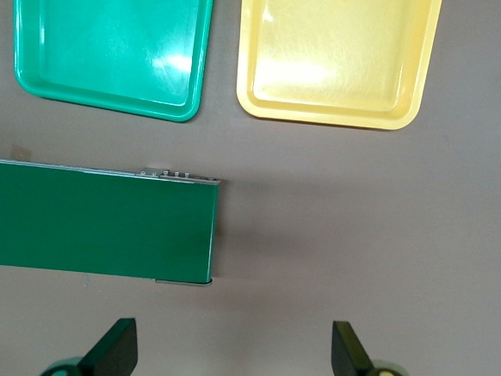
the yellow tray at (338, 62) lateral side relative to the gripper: right
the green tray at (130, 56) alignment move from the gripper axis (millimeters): left: 170 and up: 239
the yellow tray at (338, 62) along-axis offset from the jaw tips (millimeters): 346
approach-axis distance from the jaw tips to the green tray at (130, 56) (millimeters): 340
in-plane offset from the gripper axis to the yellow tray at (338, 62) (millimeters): right: 129 and up: 233
